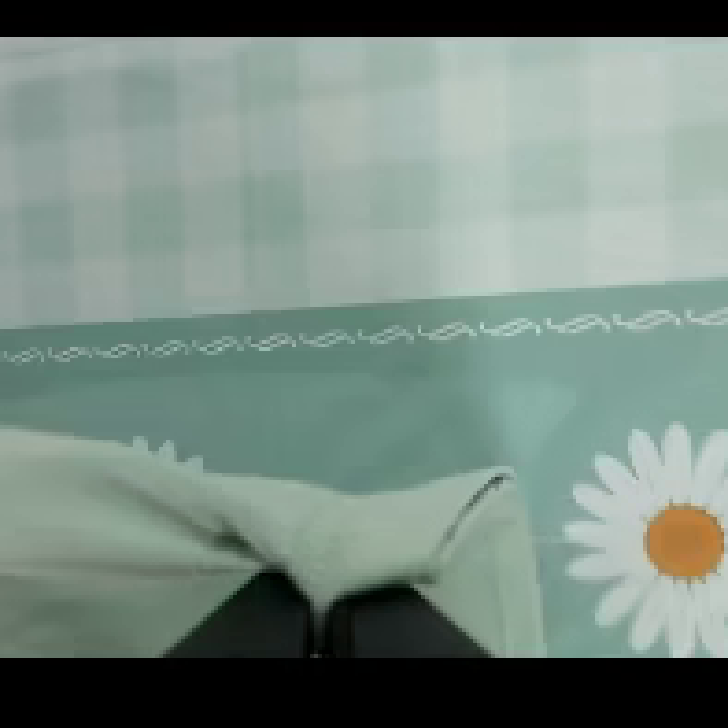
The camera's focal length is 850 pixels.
**I want to know how far the spot at x=589, y=145 is from the camera. Reply in plain English.**
Close to 464 millimeters.

**I want to know how far the spot at x=38, y=352 is from the camera. Reply in plain English.**
Close to 544 millimeters.

**I want to know how far the spot at x=116, y=157 is from the camera. Reply in plain English.**
Close to 532 millimeters.

**I want to know how far the spot at x=386, y=364 is from the camera. Reply in plain English.**
Close to 489 millimeters.

